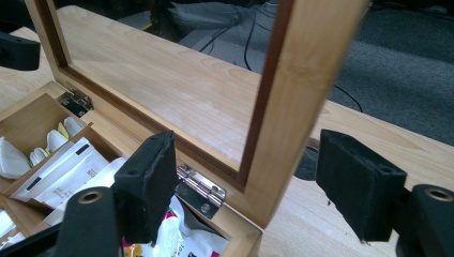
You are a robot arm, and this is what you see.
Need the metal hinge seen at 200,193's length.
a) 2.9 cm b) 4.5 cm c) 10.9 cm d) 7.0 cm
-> a) 2.9 cm
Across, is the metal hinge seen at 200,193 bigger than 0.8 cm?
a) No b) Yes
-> b) Yes
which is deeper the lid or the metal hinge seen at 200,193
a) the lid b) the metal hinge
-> a) the lid
